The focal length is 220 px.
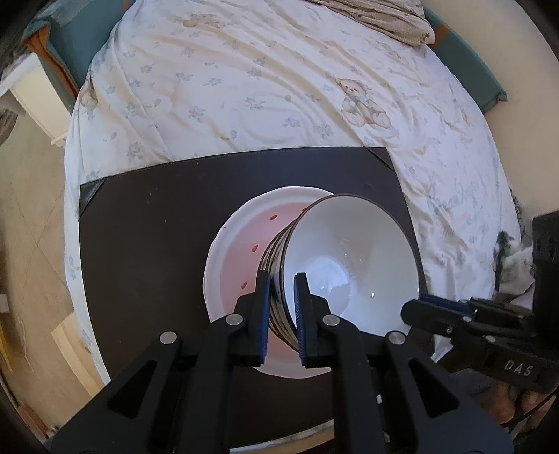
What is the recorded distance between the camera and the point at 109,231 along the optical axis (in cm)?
19.8

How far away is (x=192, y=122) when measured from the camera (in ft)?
0.84

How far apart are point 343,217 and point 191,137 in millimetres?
223

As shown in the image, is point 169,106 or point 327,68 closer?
point 169,106

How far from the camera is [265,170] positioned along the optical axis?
268mm

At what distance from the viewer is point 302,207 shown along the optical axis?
0.23 meters

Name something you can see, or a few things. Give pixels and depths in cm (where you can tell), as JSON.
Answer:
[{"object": "dark mat", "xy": [147, 227], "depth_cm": 21.3}, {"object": "white bedside cabinet", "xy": [31, 101]}, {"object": "pink strawberry plate", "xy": [238, 244], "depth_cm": 20.8}, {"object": "teddy-bear sheet", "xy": [280, 87], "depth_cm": 31.0}]

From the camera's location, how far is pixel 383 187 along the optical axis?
31.2cm

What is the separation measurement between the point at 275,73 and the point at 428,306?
0.40 m

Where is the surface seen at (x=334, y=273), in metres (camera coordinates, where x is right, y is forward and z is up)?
(0.040, 0.156, -0.037)

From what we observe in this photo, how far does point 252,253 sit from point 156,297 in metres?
0.12

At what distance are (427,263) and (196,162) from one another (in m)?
0.39

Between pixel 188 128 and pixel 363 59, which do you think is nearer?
pixel 188 128

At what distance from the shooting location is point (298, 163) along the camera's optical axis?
0.28 metres

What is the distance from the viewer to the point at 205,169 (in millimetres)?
247

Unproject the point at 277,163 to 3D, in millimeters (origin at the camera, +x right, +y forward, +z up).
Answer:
(-4, 274, 79)

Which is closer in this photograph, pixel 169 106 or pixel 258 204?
pixel 258 204

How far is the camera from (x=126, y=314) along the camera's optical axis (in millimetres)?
184
